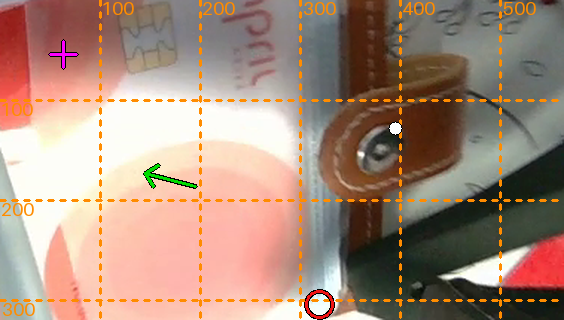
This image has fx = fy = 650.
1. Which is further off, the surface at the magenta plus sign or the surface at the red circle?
surface at the red circle
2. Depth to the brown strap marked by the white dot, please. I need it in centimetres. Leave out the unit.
11.9
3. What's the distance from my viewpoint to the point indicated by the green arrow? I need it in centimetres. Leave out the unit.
12.0
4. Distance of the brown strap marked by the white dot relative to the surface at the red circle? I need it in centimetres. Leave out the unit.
5.8
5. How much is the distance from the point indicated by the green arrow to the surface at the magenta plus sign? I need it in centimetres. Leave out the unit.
2.9
